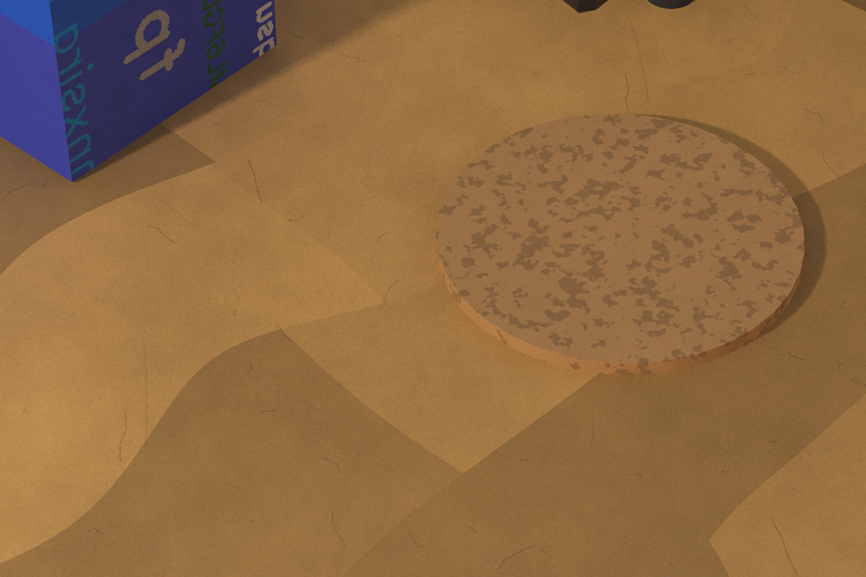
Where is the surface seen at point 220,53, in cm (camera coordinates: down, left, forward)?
(-6.1, 5.5, 71.4)

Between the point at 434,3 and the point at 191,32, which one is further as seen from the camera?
the point at 434,3

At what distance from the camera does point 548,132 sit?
2.298 ft

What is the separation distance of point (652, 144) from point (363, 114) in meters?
0.08

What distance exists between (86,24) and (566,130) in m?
0.12

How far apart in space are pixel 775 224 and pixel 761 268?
1.6 centimetres

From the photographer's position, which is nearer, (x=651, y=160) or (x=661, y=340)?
(x=661, y=340)

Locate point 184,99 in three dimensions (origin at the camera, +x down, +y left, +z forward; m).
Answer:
(-0.049, 0.064, 0.712)

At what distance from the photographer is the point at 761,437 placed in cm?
62.9

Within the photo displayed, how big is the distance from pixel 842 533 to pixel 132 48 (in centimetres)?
21.5

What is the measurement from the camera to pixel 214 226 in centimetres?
68.1

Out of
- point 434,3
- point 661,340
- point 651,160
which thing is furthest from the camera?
point 434,3

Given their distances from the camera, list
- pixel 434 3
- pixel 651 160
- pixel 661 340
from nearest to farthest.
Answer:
1. pixel 661 340
2. pixel 651 160
3. pixel 434 3

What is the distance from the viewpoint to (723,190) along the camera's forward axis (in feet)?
2.25

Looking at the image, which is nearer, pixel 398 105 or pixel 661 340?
pixel 661 340

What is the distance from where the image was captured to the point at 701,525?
610 millimetres

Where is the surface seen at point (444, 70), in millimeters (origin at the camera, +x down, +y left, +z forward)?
(-57, -3, 725)

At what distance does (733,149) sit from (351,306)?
10.9cm

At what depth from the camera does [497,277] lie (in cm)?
66.2

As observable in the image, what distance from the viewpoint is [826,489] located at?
0.62 metres

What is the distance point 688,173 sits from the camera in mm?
689

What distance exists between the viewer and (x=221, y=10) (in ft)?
2.32

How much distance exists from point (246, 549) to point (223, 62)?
162 millimetres
